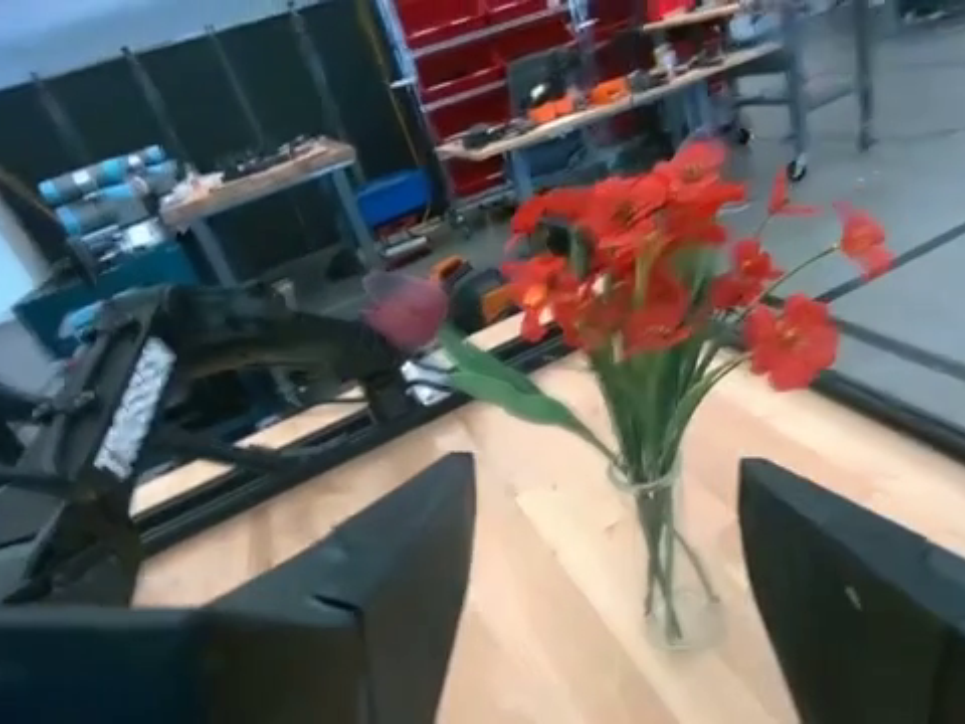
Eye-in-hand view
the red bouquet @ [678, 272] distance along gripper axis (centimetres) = 20
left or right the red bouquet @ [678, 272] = right
